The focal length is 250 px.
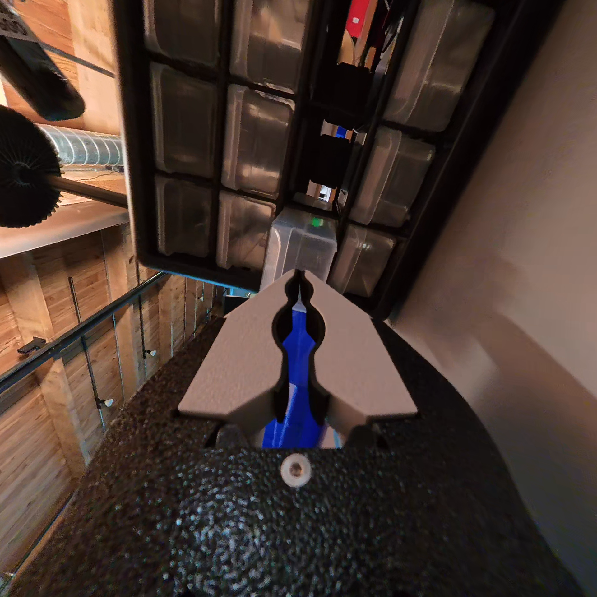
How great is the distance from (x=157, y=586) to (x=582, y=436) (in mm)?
105

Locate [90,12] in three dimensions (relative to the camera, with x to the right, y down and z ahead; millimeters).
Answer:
(-1930, -2661, 2329)

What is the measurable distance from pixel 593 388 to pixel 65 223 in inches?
100.10

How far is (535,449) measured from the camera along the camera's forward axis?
0.08 m

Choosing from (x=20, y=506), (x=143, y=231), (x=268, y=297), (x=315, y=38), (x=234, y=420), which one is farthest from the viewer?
(x=20, y=506)

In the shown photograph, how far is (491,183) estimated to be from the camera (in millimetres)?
131

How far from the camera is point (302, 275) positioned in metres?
0.13

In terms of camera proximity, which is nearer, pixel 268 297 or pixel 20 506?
pixel 268 297

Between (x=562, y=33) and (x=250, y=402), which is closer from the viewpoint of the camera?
(x=250, y=402)

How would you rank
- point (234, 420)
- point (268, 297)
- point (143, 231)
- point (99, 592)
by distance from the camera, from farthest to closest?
point (143, 231) > point (268, 297) > point (234, 420) > point (99, 592)

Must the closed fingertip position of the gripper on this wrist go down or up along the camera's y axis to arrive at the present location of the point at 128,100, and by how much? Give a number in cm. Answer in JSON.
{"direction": "up", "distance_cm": 10.0}

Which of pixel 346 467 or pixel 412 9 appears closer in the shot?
pixel 346 467

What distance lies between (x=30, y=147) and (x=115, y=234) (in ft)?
9.44

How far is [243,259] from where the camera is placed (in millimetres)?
200

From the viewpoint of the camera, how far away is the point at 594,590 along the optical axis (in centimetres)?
6.0

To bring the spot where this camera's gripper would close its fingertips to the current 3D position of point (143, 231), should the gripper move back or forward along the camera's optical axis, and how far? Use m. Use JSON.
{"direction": "forward", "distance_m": 0.030}

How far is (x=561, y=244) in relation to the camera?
8.8 cm

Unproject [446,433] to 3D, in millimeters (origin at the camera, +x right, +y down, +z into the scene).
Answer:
(35, 32, 60)

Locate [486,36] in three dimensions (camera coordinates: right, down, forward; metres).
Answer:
(0.097, -0.135, 0.129)

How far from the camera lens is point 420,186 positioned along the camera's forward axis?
0.543 ft

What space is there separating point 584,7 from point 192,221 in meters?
0.22

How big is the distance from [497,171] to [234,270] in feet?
0.57

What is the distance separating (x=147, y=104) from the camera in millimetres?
151

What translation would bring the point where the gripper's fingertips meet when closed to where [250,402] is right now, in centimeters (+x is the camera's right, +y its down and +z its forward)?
(-1.3, 4.2, -8.6)

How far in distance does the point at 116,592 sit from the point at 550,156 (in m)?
0.17

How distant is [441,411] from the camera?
0.07 m

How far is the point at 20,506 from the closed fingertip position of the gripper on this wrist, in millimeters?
5127
